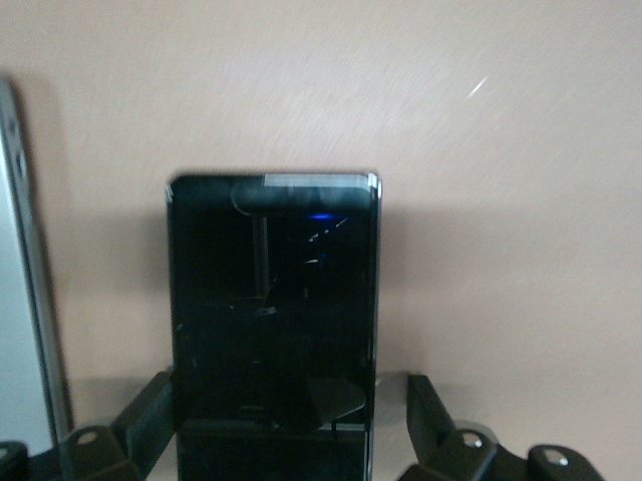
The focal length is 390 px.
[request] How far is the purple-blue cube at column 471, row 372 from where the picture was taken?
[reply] No purple-blue cube in view, so I can't say.
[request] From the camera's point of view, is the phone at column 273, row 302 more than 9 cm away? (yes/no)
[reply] yes
